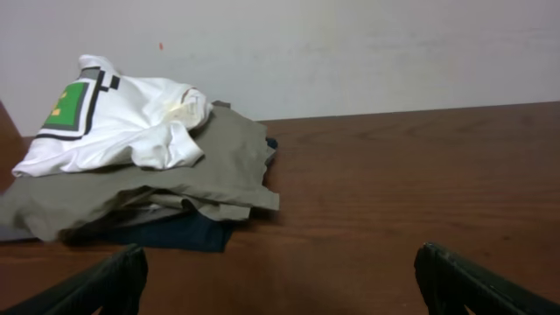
[request] If the end effector travels 10 cm straight along where it's pointed, does it stop short of the white cloth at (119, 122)?
[reply] yes
[request] hmm, the white cloth... left of my hand or right?
[reply] left
